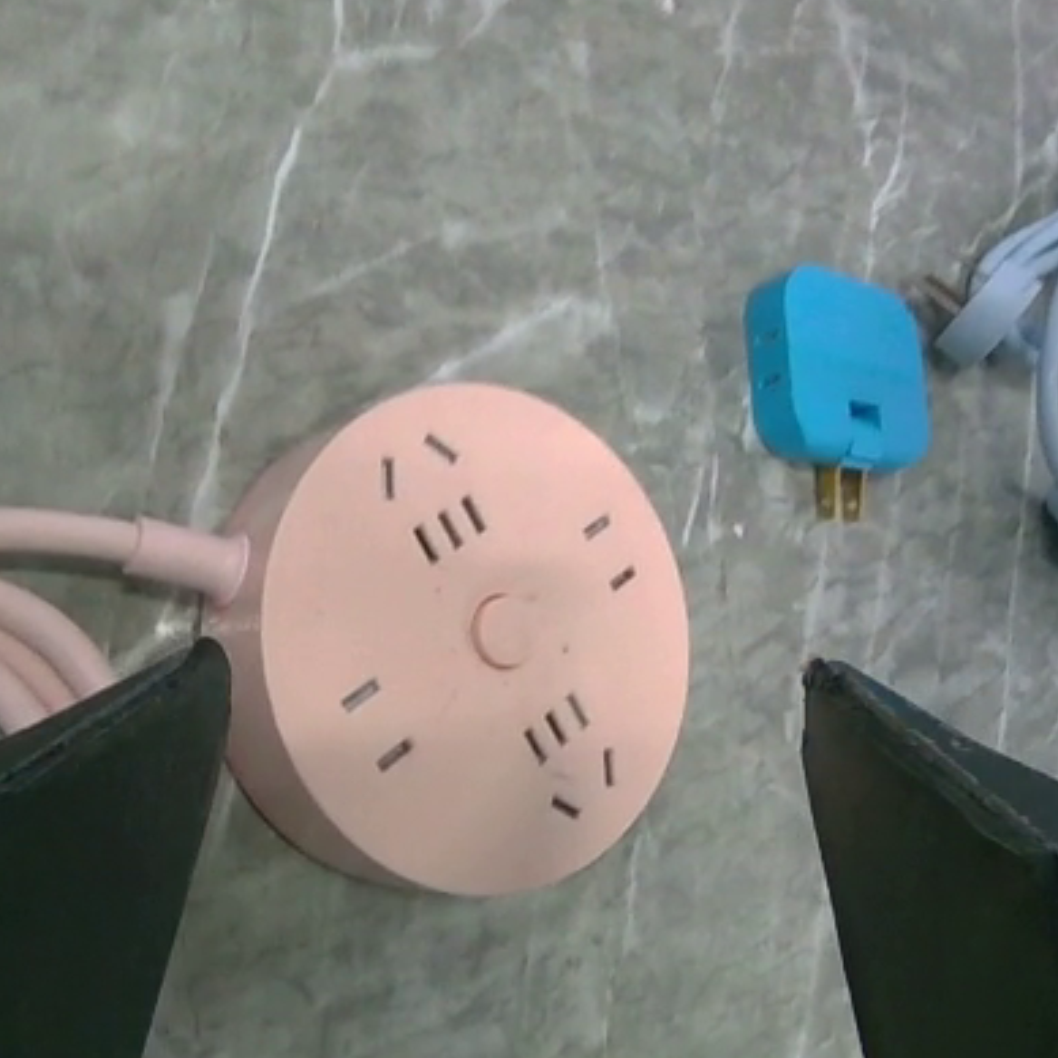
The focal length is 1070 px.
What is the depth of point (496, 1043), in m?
0.23
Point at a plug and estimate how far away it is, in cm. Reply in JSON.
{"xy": [833, 341], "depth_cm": 31.1}
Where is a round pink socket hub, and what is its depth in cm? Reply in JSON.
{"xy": [458, 632], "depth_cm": 20.2}
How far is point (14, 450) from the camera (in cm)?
18.7
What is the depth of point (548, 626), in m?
0.22
